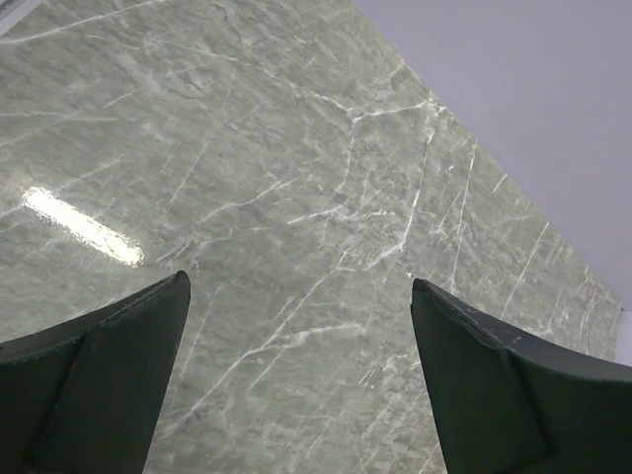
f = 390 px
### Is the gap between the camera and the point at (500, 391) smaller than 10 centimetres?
yes

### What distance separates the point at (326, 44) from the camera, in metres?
0.514 metres

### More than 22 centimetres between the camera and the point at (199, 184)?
yes

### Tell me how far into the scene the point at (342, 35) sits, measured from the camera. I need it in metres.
0.531 metres

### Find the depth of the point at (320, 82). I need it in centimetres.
50.1 centimetres

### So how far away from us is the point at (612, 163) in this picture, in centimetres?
59.4 centimetres

